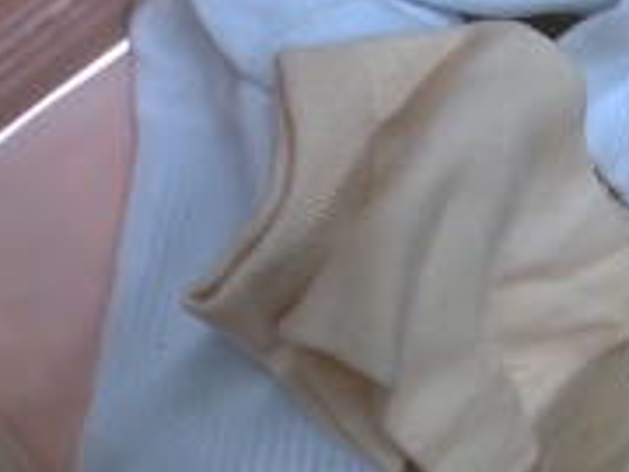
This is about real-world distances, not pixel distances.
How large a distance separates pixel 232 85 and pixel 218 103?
1.0cm

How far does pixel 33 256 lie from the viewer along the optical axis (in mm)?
181

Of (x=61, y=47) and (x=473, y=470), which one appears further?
(x=61, y=47)

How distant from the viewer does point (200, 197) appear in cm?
18.8

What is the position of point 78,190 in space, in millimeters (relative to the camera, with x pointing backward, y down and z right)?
(-186, -11, -60)

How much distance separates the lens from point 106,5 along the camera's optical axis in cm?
19.7

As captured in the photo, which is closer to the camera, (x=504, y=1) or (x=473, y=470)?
(x=473, y=470)

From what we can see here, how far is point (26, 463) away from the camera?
167mm

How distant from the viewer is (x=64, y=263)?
0.598 feet

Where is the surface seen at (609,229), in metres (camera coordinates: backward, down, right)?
(-0.189, -0.002, 0.068)

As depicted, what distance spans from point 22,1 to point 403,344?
13.1 centimetres

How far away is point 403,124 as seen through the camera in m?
0.156

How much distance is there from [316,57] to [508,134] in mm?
41

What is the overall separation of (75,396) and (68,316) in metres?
0.019

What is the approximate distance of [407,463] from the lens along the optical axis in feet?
0.559

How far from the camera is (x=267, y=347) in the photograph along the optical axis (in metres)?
0.167

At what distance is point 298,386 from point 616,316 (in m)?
0.083

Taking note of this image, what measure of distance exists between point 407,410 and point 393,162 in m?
0.048

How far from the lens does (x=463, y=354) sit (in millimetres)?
156

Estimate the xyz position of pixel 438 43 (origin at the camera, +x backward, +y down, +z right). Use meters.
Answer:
(-0.163, -0.041, 0.026)

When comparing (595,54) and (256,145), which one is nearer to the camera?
(256,145)
